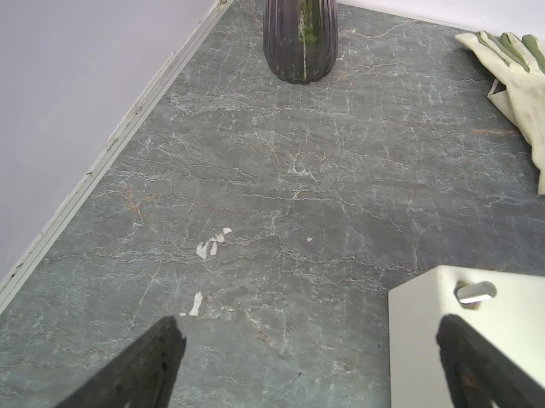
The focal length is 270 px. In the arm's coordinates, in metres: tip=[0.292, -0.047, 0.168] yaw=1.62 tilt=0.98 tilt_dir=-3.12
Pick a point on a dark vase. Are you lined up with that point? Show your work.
Dark vase: at (301, 20)
Spot straight below the gripper: (297, 338)
Gap right in the image ≈ 0.001 m
Gap up in the image ≈ 0.311 m
Image right, in the arm's axes = (cos(yaw), sin(yaw)) = (cos(1.62), sin(1.62)) = (-0.049, 0.999)
Image up, in the arm's axes = (-sin(yaw), cos(yaw)) = (-0.999, -0.049)
Move = gap right × image right + gap up × image up = 0.001 × (-0.049, 0.999) + 0.311 × (-0.999, -0.049) = (-0.311, -0.014) m
Target = tip + move = (0.292, -0.047) + (-0.311, -0.014) = (-0.019, -0.061) m
Length of the move = √((-0.311)² + (-0.014)²) = 0.311 m
Lined up (within 0.02 m)? 0.311 ≥ 0.02, so no
